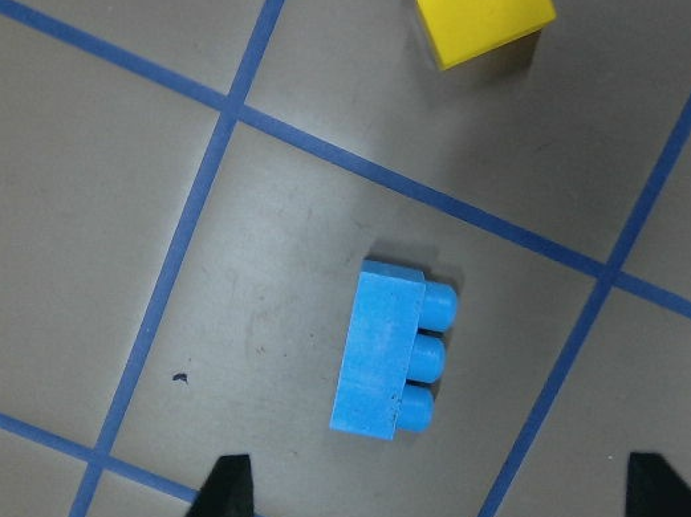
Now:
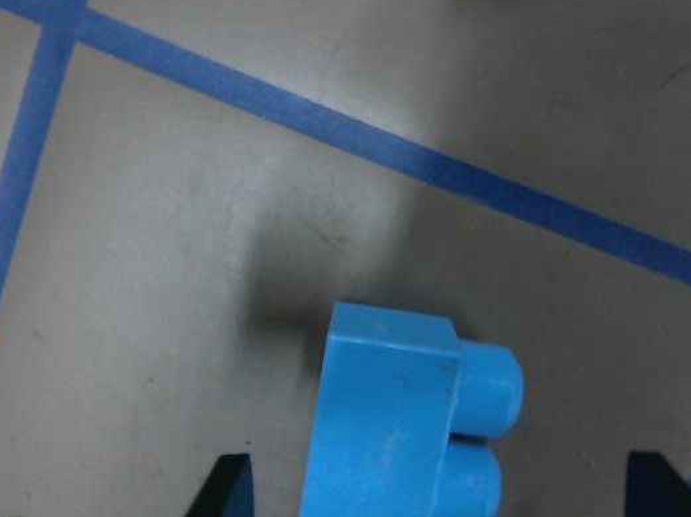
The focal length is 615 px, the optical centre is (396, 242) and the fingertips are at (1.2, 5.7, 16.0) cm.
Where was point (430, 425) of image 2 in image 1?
[408, 319]
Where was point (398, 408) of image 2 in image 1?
[393, 310]
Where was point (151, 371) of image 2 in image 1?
[262, 293]
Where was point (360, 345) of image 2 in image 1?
[374, 277]
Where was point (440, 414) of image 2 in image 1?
[413, 313]
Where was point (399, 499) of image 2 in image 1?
[391, 359]
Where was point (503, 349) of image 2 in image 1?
[448, 285]
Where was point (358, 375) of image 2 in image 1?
[373, 293]
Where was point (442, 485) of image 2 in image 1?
[413, 354]
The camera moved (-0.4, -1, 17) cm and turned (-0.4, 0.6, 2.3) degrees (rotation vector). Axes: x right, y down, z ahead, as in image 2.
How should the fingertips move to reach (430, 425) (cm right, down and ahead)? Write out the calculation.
Same point in image 1: (408, 319)
Lens distortion: small
Without the rotation = (408, 319) rotated by (0.4, -0.6, -2.3) degrees = (405, 314)
Parallax in y = 314 - 425 = -111 px
Pixels from centre = 314 - 242 = 72 px
Depth = (focal length * move down - pixels from centre * move ahead) / parallax = (615 * (-1) - 72 * 17) / (-111) = (-615 - 1224) / (-111) = -1839 / (-111) = 16.6 cm
Right of the camera = (x - centre x) * depth / focal length = (430 - 396) * 16.6 / 615 = 0.9 cm
Down from the camera = (y - centre y) * depth / focal length = (425 - 242) * 16.6 / 615 = 4.9 cm
From the fingertips = (right, down, depth) - fingertips = (0.9, 4.9, 16.6) - (1.2, 5.7, 16.0) = (-0.3, -0.8, 0.6) cm
If I closed now, would that point be between the fingertips? maybe
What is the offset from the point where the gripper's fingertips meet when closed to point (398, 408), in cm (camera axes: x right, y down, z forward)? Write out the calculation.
Same point in image 1: (393, 310)
Lens distortion: small
Without the rotation = (393, 310) rotated by (0.4, -0.6, -2.3) degrees = (389, 306)
Parallax in y = 306 - 408 = -102 px
Pixels from centre = 306 - 242 = 64 px
Depth = (focal length * move down - pixels from centre * move ahead) / parallax = (615 * (-1) - 64 * 17) / (-102) = (-615 - 1088) / (-102) = -1703 / (-102) = 16.7 cm
Right of the camera = (x - centre x) * depth / focal length = (398 - 396) * 16.7 / 615 = 0.1 cm
Down from the camera = (y - centre y) * depth / focal length = (408 - 242) * 16.7 / 615 = 4.5 cm
From the fingertips = (right, down, depth) - fingertips = (0.1, 4.5, 16.7) - (1.2, 5.7, 16.0) = (-1.1, -1.2, 0.7) cm
If I closed now, would that point be between the fingertips? maybe
